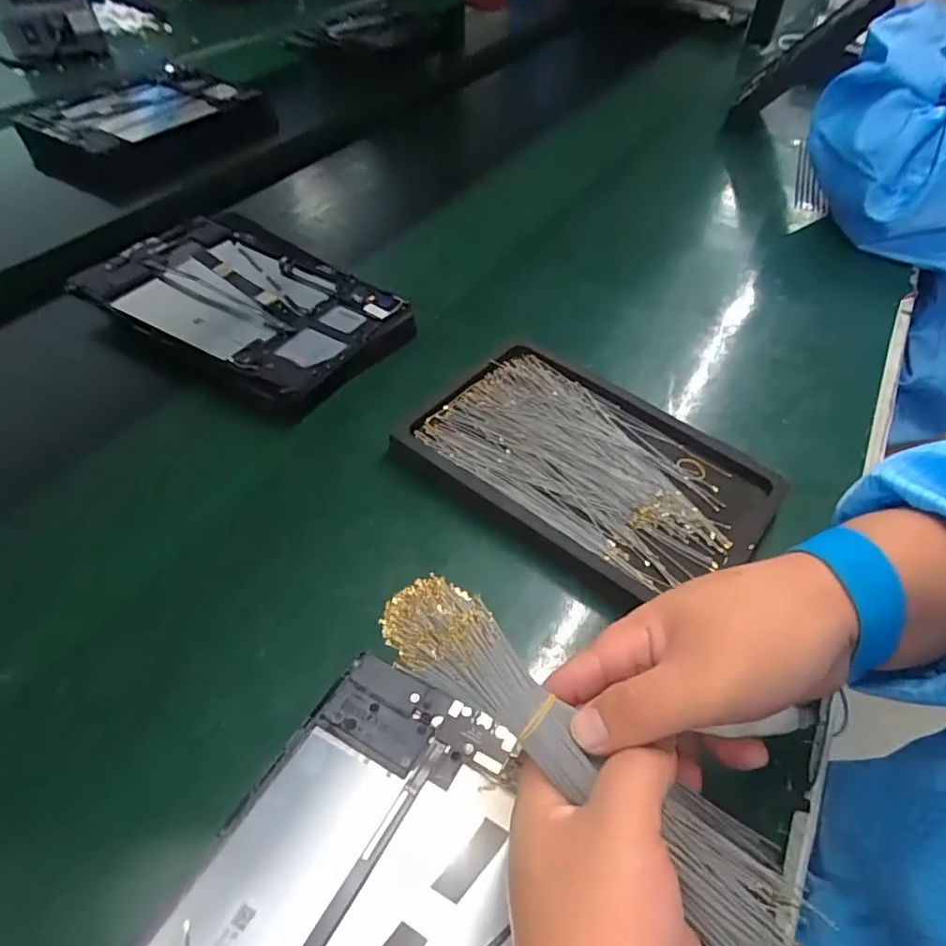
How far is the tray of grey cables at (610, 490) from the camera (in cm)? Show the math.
Opposite edges: (450, 388), (750, 561)
Real span ≈ 24.6 cm
Apparent span = √((750 - 450)² + (561 - 388)²) = 346 px
Focal length ≈ 580 px
Distance = focal length · real span / apparent span = 580 · 24.6 / 346 = 41.2 cm
